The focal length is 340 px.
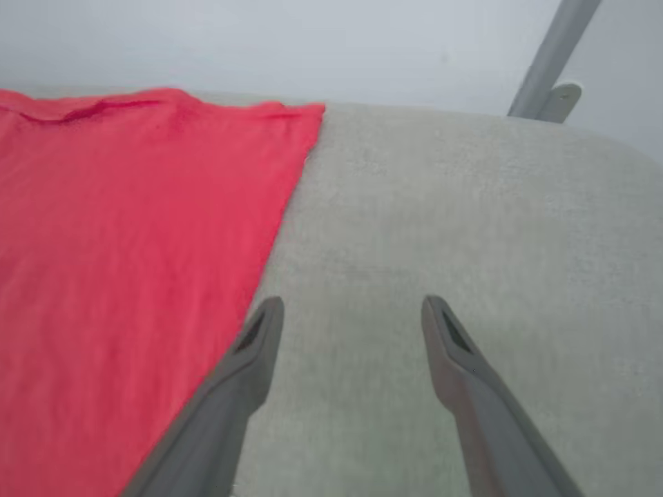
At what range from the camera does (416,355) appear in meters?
0.208

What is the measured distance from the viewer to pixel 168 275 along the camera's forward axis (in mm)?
236

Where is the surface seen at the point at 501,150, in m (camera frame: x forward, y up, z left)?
(0.275, 0.080, -0.139)

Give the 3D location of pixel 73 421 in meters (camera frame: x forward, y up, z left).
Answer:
(0.202, -0.102, 0.153)

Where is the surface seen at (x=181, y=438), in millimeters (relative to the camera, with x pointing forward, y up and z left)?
(65, -36, 29)

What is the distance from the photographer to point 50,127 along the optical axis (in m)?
0.318

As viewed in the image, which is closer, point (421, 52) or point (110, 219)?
point (110, 219)

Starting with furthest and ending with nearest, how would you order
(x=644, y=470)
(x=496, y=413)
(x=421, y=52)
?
(x=421, y=52) → (x=644, y=470) → (x=496, y=413)

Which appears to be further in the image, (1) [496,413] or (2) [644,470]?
(2) [644,470]

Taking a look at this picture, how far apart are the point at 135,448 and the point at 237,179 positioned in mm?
188

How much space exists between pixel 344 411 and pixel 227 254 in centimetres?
12.8

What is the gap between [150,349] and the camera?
0.709ft

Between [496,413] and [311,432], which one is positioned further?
[311,432]

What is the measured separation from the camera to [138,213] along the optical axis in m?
0.261

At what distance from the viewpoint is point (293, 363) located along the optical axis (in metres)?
0.209

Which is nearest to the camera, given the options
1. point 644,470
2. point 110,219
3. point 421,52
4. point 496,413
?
point 496,413

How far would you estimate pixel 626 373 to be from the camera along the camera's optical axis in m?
0.200

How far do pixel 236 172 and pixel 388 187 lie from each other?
0.120 metres

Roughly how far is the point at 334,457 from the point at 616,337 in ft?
0.629

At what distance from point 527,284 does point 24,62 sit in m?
0.677

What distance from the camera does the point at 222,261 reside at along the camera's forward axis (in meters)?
0.239

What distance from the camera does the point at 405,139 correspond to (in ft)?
0.926

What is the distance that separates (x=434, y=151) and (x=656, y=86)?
0.410 meters
